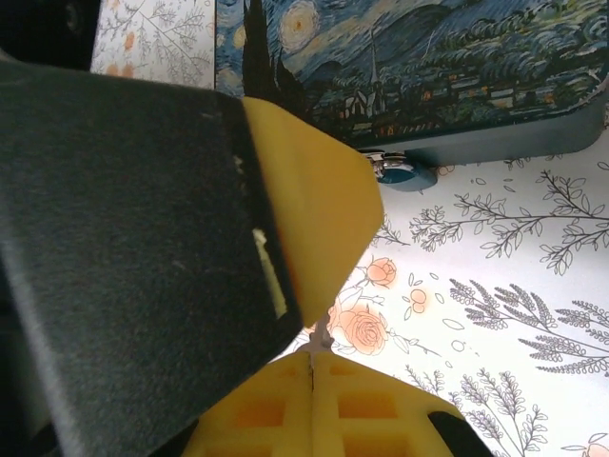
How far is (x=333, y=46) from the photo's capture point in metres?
0.16

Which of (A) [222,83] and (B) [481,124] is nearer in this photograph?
(B) [481,124]

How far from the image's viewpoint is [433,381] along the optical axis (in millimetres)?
203

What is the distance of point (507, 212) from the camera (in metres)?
0.18

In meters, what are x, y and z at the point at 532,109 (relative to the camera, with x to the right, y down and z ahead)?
(0.068, -0.036, 0.112)

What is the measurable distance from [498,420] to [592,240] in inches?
3.84

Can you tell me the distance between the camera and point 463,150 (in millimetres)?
164

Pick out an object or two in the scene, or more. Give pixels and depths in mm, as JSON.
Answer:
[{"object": "key", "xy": [324, 333], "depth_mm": 249}, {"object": "starry-night box", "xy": [418, 67], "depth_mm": 134}, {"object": "padlock", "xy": [397, 171], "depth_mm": 184}]

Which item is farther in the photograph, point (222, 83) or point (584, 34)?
point (222, 83)

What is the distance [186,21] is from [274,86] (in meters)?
0.24

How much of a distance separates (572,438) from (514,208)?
10.6cm

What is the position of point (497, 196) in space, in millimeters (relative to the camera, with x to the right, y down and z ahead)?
(95, -16, 185)

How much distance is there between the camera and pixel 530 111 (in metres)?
0.11

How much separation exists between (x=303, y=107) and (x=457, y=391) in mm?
165

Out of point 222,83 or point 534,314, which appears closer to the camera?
point 534,314

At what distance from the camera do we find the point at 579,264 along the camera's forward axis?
0.16m

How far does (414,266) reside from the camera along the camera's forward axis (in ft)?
0.69

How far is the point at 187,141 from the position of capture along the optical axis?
0.05m
